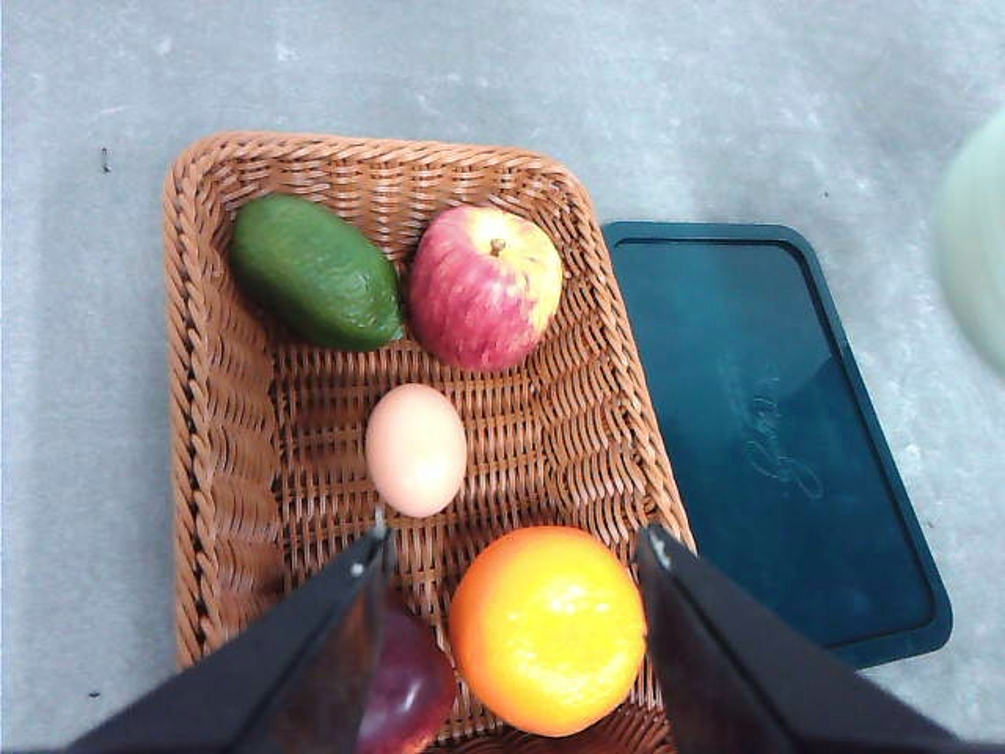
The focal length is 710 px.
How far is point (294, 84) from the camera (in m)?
0.419
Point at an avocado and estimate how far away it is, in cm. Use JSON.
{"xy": [302, 259], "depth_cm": 30.0}
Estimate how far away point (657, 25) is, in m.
0.547
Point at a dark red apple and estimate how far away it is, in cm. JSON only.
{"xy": [413, 687], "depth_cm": 24.3}
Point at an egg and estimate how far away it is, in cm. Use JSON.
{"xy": [416, 446], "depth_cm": 29.7}
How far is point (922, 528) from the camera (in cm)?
42.5
